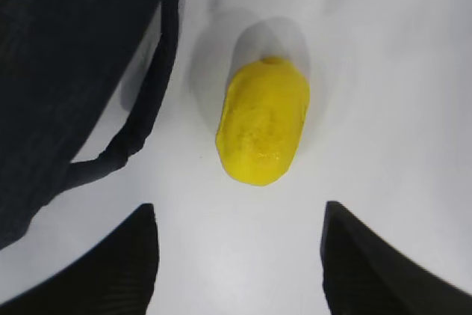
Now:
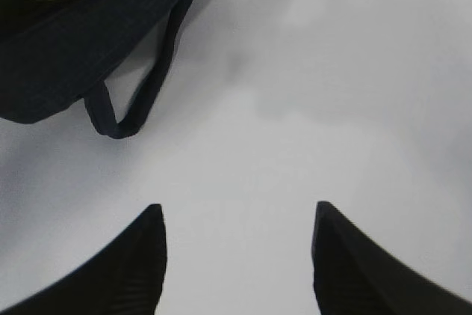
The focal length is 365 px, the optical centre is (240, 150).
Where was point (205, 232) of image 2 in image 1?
[255, 250]
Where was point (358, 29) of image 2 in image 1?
out of view
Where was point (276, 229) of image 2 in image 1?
hidden
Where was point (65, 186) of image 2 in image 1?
[90, 224]
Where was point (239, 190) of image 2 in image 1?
[286, 203]
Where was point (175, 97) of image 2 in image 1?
[189, 103]
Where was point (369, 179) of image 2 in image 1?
[440, 172]
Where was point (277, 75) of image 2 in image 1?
[317, 54]
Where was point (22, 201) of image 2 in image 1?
[49, 245]
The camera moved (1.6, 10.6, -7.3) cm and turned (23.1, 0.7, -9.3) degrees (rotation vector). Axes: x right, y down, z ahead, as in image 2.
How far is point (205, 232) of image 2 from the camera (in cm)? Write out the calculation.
Same point in image 1: (255, 250)
Lens distortion: small
Without the rotation = (255, 250) rotated by (-23.1, -0.7, 9.3) degrees = (219, 440)
Disparity in y = 440 - 232 = 208 px
Pixels from centre = 440 - 150 = 290 px
Depth = (focal length * move down - pixels from centre * move ahead) / disparity = (365 * 10.6 - 290 * (-7.3)) / 208 = (3869 - (-2117)) / 208 = 5986 / 208 = 28.8 cm
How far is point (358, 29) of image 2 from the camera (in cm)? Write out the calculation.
Same point in image 1: out of view, so can't triangulate
Estimated depth: about 31.4 cm
